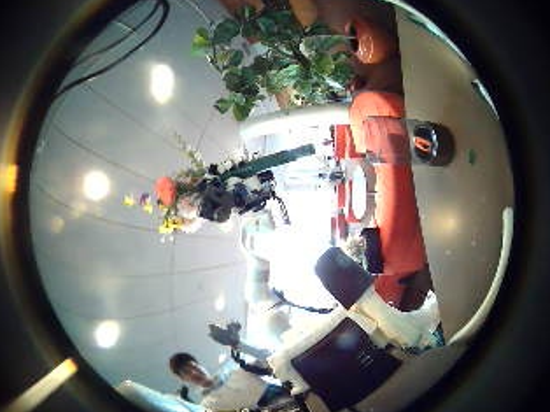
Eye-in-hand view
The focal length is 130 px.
Q1. Between the surface at (190, 172) and the surface at (179, 251), which is further from where the shot was taken?
A1. The surface at (179, 251).

Q2. What's the depth of the surface at (226, 216) in this frame?
A2. Around 0.9 ft.

Q3. I need to know: is the surface at (205, 230) over 12 ft from the camera? Write 1 for yes and 0 for no.
A3. 0

Q4. What distance is the surface at (165, 290) from the camera at?
A4. Around 4.0 ft.

Q5. Taking the surface at (190, 109) as the closer one, how much farther is the surface at (221, 141)?
A5. Around 2.6 ft.

